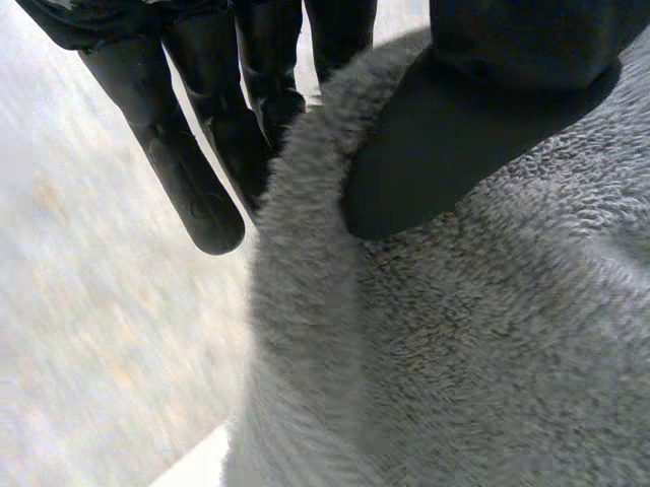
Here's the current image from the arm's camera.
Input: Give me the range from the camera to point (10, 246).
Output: 20 inches.
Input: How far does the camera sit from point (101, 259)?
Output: 21 inches.
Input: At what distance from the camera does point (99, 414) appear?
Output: 21 inches.
